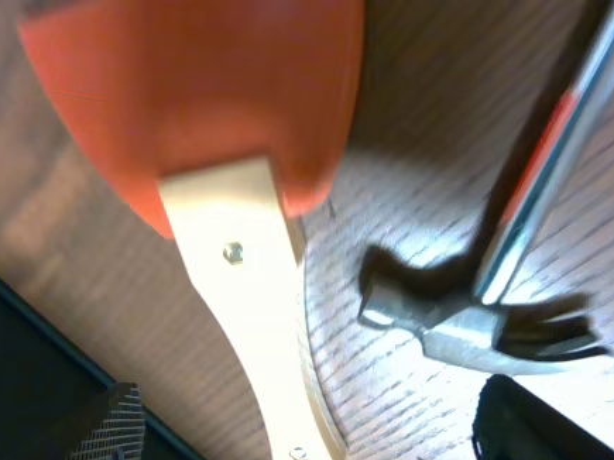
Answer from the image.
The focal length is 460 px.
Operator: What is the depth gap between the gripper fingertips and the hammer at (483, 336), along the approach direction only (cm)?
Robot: 3.7 cm
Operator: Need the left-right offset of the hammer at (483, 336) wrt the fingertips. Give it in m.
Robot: 0.057 m to the right
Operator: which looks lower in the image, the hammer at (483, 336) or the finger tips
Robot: the finger tips
